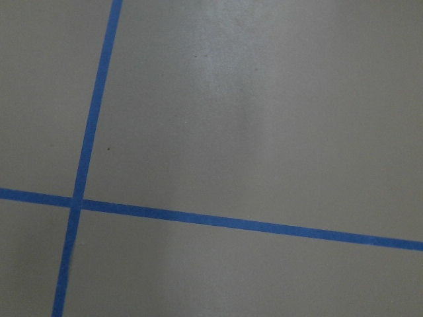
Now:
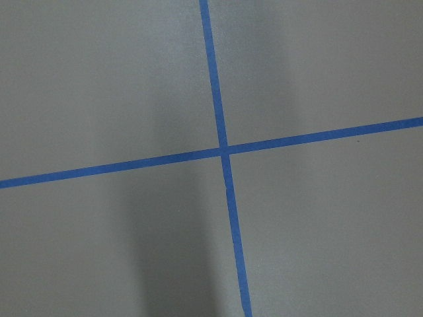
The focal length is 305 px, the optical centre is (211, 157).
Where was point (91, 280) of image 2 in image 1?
out of view
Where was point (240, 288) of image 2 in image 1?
out of view
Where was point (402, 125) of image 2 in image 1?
out of view
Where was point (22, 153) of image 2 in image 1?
[199, 188]
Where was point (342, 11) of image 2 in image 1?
out of view
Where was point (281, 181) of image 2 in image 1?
out of view
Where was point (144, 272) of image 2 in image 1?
out of view
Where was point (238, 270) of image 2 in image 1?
out of view
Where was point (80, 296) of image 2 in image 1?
out of view
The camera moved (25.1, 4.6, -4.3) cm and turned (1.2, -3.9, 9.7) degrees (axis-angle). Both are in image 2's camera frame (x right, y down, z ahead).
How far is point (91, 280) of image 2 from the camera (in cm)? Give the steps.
In image 1: out of view, so can't triangulate
Depth ≈ 36.3 cm
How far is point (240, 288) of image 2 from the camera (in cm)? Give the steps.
In image 1: out of view, so can't triangulate
Depth ≈ 34.8 cm
